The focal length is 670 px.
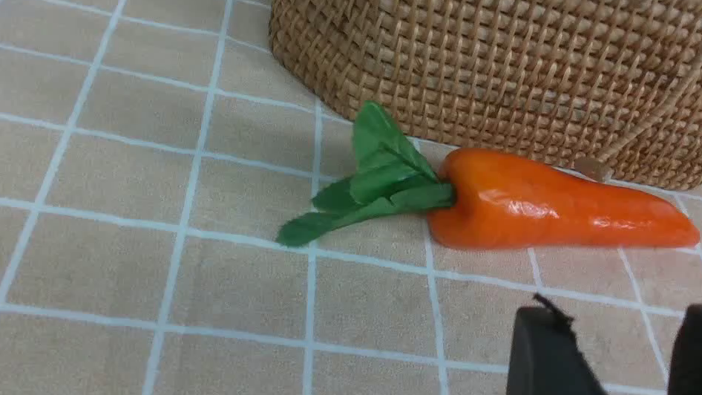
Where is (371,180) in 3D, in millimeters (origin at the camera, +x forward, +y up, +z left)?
(256, 6, -8)

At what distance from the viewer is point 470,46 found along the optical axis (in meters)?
0.276

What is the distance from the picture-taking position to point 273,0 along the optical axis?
0.329 m

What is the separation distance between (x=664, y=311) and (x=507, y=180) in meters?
0.100

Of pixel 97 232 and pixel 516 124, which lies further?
pixel 516 124

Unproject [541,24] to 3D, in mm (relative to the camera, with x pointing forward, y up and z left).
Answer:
(270, 70, -77)

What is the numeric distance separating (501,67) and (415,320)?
115 millimetres

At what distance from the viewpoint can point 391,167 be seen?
25.7 cm

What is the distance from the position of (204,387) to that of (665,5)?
0.223 meters

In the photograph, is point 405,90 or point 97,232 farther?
point 405,90

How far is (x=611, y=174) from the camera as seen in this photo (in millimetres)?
335

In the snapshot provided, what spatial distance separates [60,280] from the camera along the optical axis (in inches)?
8.32

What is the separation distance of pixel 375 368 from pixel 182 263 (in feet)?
0.243

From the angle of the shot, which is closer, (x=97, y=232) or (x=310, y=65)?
(x=97, y=232)

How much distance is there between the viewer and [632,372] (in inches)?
10.28

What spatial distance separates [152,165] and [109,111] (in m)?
0.032

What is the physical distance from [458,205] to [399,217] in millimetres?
30

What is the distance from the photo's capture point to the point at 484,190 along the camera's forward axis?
0.251m

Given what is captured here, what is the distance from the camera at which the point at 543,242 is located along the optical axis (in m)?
0.275

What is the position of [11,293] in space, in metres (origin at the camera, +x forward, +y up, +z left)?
(0.203, -0.029, 0.101)

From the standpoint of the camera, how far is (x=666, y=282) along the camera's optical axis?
305mm
